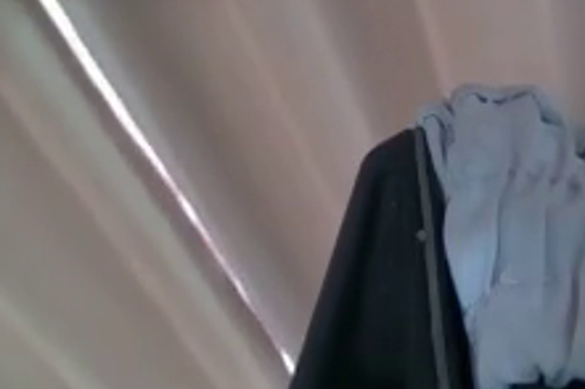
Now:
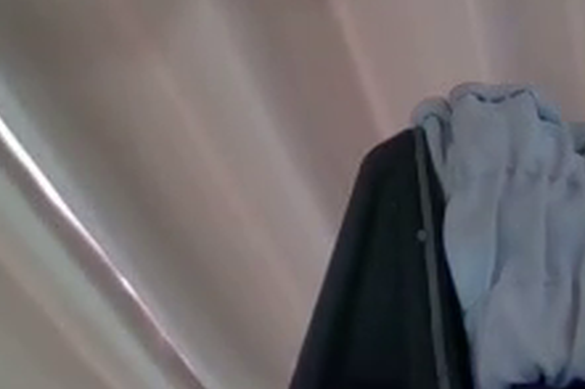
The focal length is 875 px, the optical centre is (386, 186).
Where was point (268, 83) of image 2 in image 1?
[334, 19]
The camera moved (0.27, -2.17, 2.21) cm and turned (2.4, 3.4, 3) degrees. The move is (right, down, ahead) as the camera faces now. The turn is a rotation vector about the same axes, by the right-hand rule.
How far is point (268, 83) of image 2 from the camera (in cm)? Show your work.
Match in image 1: (334, 19)
Lens distortion: small
Corrected for the turn = (334, 19) rotated by (-2.4, -3.4, -3) degrees = (274, 60)
Shift in y = 60 − 83 = -23 px
Pixels from centre = 60 − 186 = -126 px
Depth = (focal length × move down − pixels from centre × move ahead) / shift = (875 × (-2.17) − (-126) × 2.21) / (-23) = (-1898.75 − (-278.46)) / (-23) = -1620.29 / (-23) = 70.4 cm
